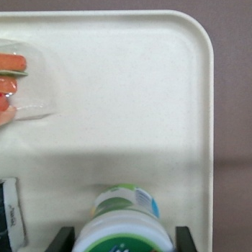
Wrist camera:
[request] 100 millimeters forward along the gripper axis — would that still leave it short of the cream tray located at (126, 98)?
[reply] No.
